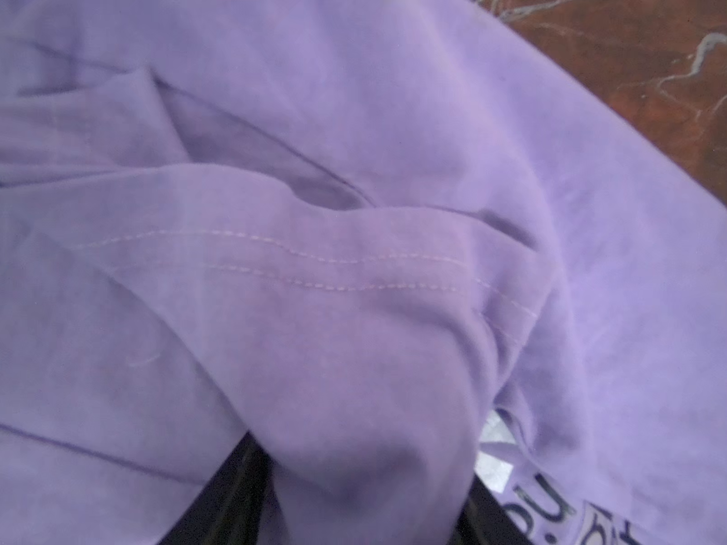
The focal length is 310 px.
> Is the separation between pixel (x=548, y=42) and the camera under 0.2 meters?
yes
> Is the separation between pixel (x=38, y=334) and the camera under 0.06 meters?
no
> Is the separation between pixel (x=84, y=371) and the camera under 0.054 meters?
no
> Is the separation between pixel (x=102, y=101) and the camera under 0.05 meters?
no
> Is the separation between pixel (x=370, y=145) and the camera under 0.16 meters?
yes
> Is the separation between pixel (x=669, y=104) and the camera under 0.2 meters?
yes
